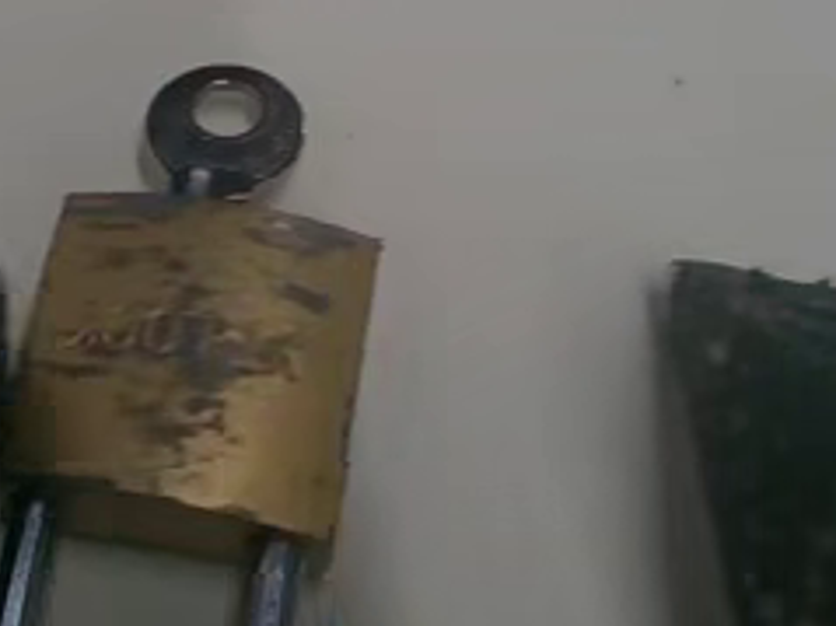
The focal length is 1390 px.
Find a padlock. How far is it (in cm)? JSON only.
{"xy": [197, 323], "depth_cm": 9.4}
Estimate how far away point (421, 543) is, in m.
0.097
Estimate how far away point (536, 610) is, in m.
0.094
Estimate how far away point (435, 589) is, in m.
0.095
